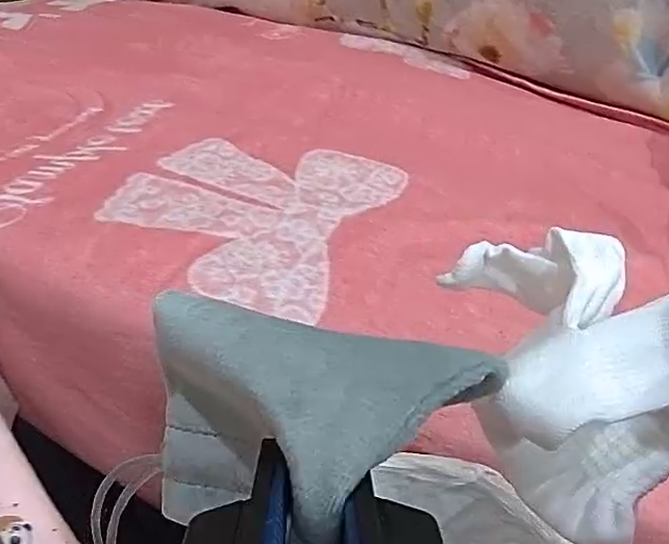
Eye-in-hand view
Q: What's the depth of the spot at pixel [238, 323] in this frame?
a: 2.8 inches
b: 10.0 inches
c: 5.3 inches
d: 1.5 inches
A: c: 5.3 inches
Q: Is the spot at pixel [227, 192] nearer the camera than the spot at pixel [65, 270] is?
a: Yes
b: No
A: b: No
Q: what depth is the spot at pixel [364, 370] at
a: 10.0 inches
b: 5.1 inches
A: b: 5.1 inches
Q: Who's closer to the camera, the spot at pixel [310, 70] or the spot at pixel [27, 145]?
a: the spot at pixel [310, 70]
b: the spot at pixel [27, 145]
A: b: the spot at pixel [27, 145]
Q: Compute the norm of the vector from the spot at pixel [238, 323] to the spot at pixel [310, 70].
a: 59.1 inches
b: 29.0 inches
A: b: 29.0 inches
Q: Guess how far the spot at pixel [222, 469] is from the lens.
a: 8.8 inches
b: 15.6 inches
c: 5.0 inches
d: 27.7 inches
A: c: 5.0 inches
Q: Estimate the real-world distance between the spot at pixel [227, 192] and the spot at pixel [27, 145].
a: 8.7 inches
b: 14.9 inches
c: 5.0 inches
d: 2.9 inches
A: a: 8.7 inches
